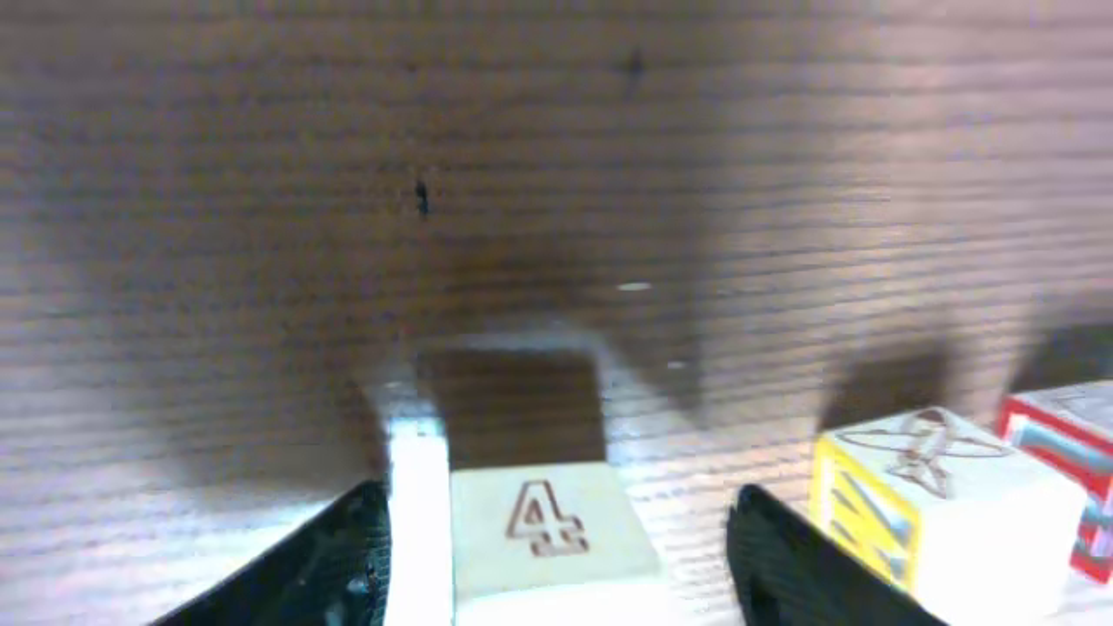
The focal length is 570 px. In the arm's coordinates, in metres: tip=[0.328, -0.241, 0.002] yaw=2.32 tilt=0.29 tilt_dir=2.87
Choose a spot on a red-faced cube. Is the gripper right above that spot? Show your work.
Red-faced cube: pixel (1056, 419)
Where the gripper would land: (554, 513)
Error right in the picture ≈ 0.106 m
Error up in the picture ≈ 0.007 m
Picture right, in the arm's axes = (cos(yaw), sin(yaw)) = (cos(2.32), sin(2.32)) = (-0.681, 0.732)
Picture up, in the arm's axes = (-sin(yaw), cos(yaw)) = (-0.732, -0.681)
Move = error right × picture right + error up × picture up = 0.106 × (-0.681, 0.732) + 0.007 × (-0.732, -0.681) = (-0.077, 0.073) m
New position = tip + move = (0.328, -0.241) + (-0.077, 0.073) = (0.251, -0.168) m
Distance to move = √((-0.077)² + 0.073²) = 0.106 m
Lined up (within 0.02 m)? 0.106 ≥ 0.02, so no
